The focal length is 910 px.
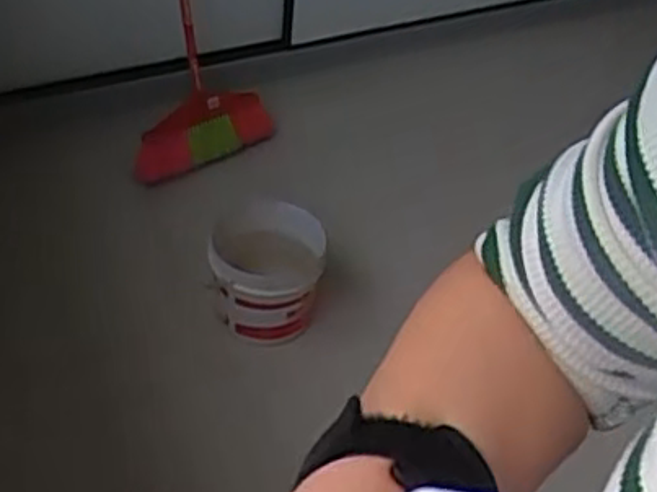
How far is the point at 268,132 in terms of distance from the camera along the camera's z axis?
2.344 m

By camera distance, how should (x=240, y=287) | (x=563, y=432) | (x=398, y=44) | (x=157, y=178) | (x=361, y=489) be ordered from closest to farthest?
(x=361, y=489)
(x=563, y=432)
(x=240, y=287)
(x=157, y=178)
(x=398, y=44)

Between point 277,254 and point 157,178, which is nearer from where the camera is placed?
point 277,254

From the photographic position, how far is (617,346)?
32.2 cm

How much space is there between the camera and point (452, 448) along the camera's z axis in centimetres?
30.4

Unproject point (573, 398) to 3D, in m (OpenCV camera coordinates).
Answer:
(0.095, 0.059, 0.368)

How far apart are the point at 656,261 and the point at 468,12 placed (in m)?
2.524

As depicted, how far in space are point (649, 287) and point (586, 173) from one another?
0.050 metres

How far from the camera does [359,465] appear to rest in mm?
290

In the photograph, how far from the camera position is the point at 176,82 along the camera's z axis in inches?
96.09

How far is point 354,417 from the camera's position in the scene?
0.997 ft

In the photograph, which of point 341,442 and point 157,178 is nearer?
point 341,442

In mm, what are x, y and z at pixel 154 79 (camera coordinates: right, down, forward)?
(-465, -445, 2379)

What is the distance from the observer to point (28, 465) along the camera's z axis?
2333mm

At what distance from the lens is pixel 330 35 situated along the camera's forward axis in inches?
104.28

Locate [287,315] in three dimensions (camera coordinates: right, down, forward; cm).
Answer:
(-7.9, 13.2, 174.6)

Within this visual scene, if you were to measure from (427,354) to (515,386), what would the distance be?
1.44 inches

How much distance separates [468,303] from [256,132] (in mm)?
1986

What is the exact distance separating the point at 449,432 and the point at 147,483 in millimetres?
2381

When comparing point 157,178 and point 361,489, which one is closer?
point 361,489

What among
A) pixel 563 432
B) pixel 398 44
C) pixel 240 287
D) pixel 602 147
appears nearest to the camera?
pixel 602 147

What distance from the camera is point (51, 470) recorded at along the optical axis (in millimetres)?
2366

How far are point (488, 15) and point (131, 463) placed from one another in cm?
164.8
